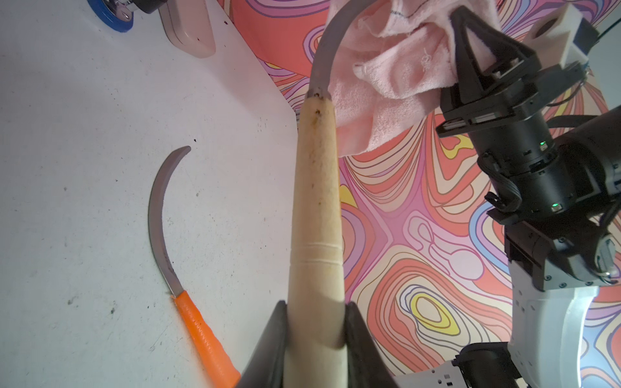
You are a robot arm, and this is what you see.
**Less than 14cm from the camera: is that where the fuzzy pale-pink rag near (387, 77) is?**
No.

**Judging from the image, how far is the fuzzy pale-pink rag near (387, 77) from point (151, 295)?**
31.0cm.

**How distant is point (249, 243) from point (193, 288)?**
13.4cm.

